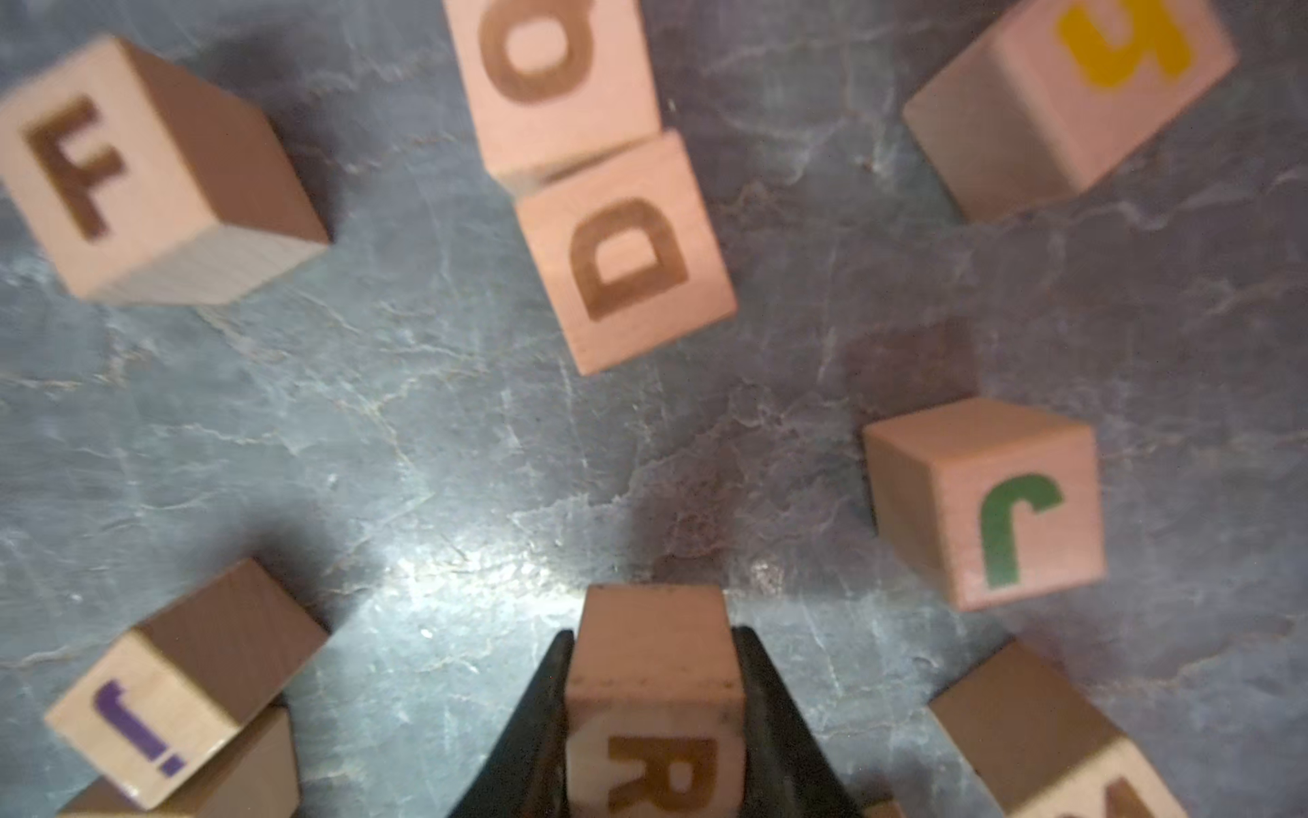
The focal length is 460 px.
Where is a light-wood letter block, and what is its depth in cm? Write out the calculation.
Location: (656, 688)
Opposite edges: (565, 701), (744, 701)
Apparent size = 744 − 565 = 179 px
Real size ≈ 2.9 cm
Distance from the camera = focal length × real size / apparent size = 460 × 2.9 / 179 = 7.5 cm
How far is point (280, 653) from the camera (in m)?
0.108
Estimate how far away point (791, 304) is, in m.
0.108
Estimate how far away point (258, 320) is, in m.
0.108
